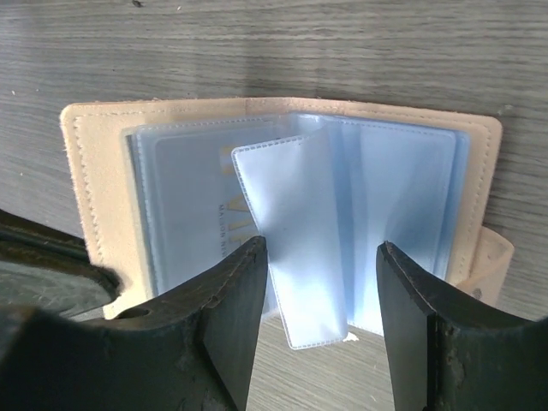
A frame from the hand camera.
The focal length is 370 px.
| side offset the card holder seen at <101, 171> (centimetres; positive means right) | -6.8 |
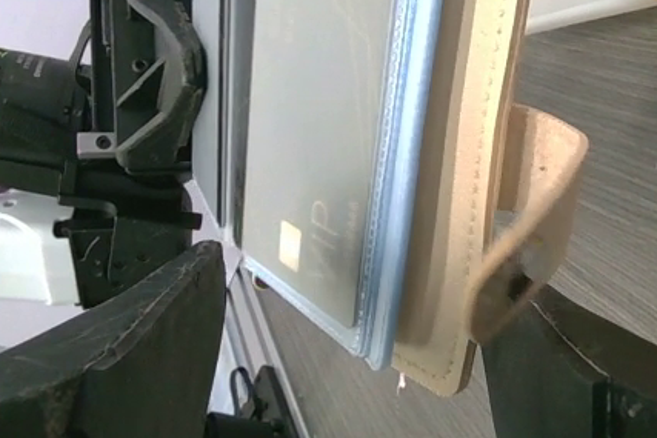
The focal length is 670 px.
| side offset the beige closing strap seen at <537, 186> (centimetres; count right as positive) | +3.0 |
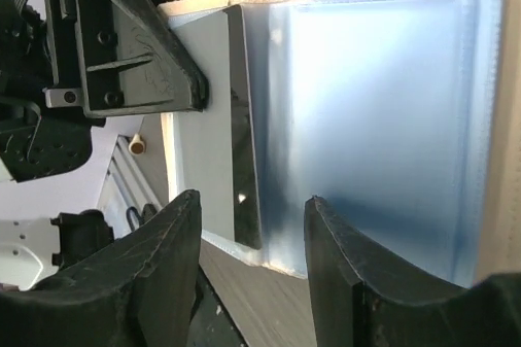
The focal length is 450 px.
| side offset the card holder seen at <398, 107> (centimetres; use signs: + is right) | +4.0 |
